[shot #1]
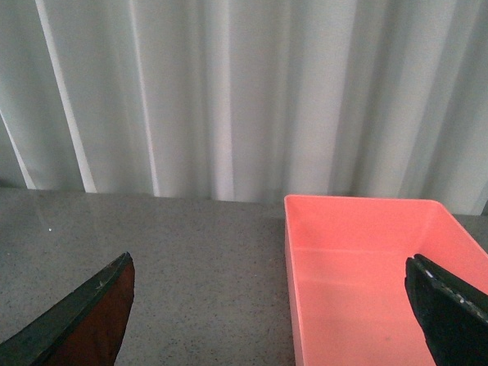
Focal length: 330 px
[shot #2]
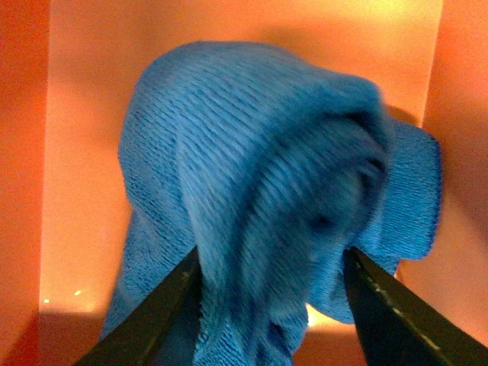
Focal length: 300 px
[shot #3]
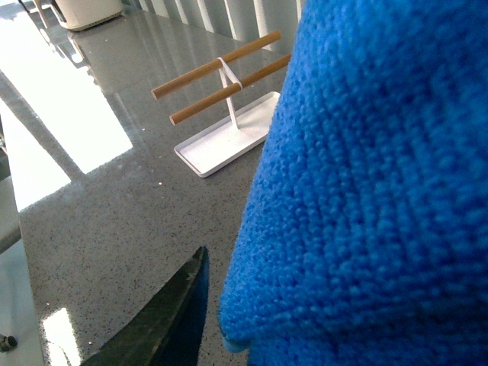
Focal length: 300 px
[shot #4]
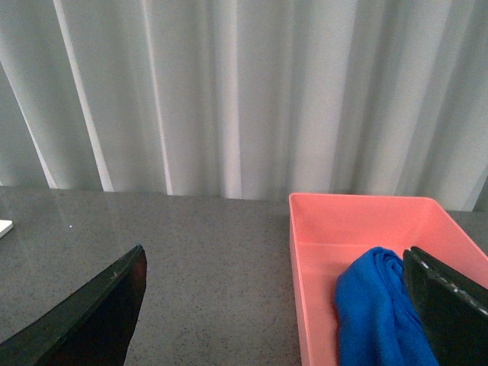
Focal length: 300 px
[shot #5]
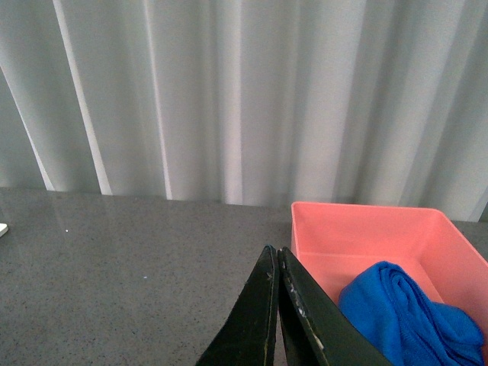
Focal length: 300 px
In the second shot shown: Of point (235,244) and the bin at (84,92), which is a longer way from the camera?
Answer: I think the bin at (84,92).
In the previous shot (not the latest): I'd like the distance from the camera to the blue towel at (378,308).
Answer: Roughly 343 mm from the viewpoint.
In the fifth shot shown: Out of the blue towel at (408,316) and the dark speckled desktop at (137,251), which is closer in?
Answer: Going with the blue towel.
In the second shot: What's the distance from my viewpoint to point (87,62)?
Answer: Approximately 162 mm.
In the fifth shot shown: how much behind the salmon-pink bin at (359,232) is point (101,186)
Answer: 194 mm farther.
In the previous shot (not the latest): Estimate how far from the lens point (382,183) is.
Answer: It's about 646 mm away.
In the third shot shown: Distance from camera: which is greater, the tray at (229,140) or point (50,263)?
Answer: The tray at (229,140) is further.
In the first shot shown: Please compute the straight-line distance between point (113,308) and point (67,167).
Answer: About 742 mm, straight-line.
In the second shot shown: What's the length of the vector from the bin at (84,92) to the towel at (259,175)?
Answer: Roughly 136 mm in a straight line.
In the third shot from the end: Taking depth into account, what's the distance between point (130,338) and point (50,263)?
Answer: Straight line: 471 mm.
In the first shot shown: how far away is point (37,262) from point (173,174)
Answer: Close to 296 mm.
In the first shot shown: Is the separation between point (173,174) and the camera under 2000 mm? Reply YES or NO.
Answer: YES
